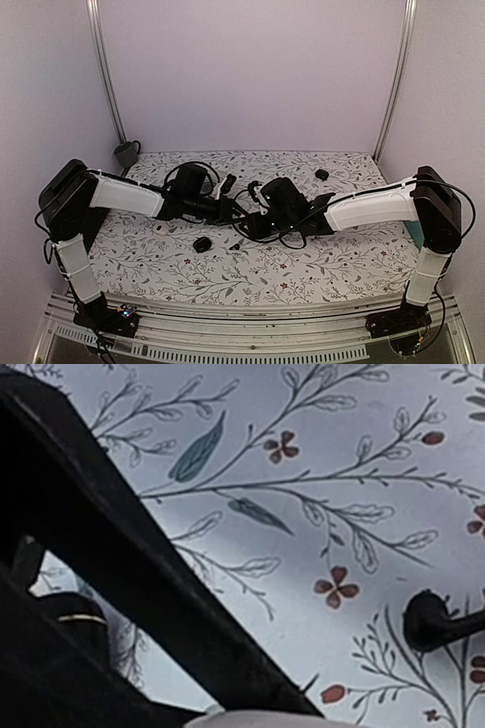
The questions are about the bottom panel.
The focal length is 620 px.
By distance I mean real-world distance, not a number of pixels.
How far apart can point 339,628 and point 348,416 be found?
82mm

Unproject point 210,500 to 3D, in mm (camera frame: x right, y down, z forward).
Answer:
(-13, -18, 237)

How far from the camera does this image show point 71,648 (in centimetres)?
6.2

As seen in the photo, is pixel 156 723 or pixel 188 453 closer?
pixel 156 723

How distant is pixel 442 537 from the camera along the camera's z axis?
19.5cm

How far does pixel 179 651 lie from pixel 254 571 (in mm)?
127

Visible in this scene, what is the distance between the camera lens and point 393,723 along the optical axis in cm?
17.8

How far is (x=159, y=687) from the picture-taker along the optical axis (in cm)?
21.4

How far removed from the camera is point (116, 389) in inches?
11.18

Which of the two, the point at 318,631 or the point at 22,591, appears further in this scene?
the point at 318,631

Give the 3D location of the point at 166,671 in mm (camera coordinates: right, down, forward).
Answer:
(-27, 44, 215)

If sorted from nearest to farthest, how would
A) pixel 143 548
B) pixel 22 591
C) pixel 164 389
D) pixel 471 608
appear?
pixel 22 591
pixel 143 548
pixel 471 608
pixel 164 389

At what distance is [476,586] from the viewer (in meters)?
0.18

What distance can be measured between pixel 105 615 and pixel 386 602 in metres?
0.11

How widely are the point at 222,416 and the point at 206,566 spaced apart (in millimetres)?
66

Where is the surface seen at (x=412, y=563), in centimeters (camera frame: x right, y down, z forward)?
(5.5, 0.5, 19.6)

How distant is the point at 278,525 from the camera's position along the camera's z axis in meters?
0.22

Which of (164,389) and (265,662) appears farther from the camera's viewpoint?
(164,389)

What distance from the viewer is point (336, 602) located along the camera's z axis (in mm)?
201

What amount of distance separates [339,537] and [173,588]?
12.9cm

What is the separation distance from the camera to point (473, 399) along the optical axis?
0.693 ft

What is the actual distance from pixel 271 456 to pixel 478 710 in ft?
0.40

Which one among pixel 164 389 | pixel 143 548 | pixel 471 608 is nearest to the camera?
pixel 143 548
